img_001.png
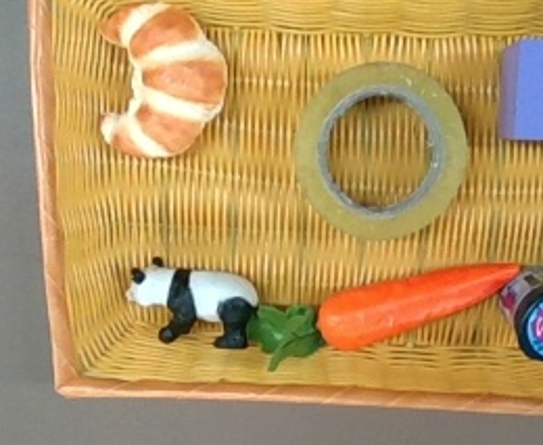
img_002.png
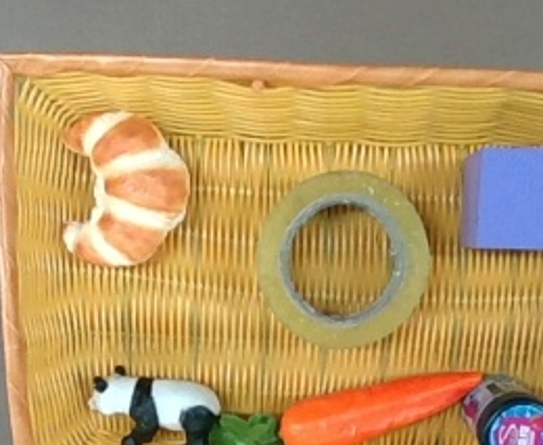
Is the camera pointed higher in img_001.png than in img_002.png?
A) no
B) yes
A

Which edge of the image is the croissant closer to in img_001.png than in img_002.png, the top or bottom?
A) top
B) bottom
A

